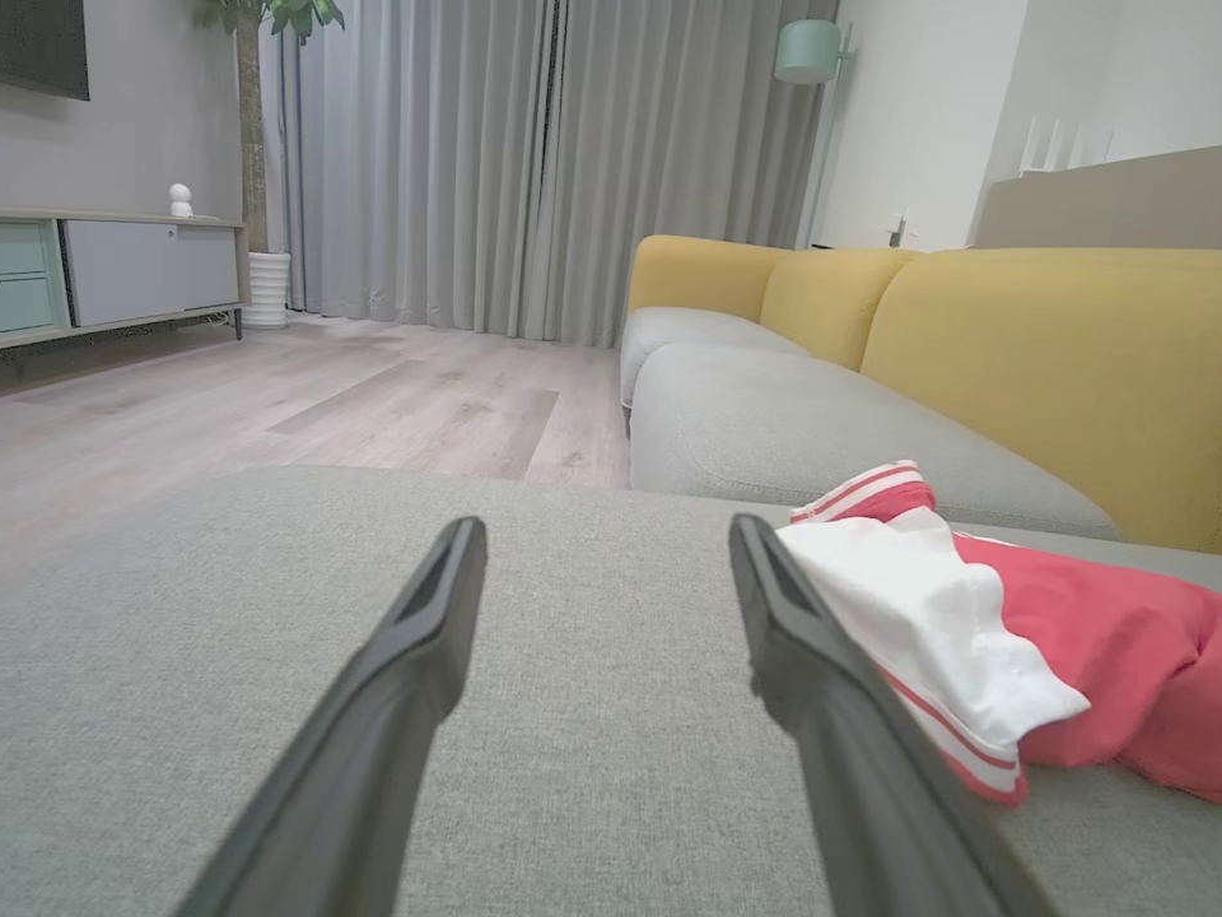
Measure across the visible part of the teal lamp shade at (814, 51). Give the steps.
Actual size ≈ 28.2 cm
Opposite edges: (777, 51), (840, 51)
Size in the image = 840 − 777 = 63 px
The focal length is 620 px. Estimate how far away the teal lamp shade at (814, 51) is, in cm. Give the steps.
Depth = focal length × actual size / size in the image = 620 × 28.2 / 63 = 277.5 cm
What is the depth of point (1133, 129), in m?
1.509
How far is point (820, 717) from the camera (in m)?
0.074
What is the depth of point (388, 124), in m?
3.414
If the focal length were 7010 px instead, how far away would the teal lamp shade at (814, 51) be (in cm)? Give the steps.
Depth = focal length × actual size / size in the image = 7010 × 28.2 / 63 = 3137.8 cm
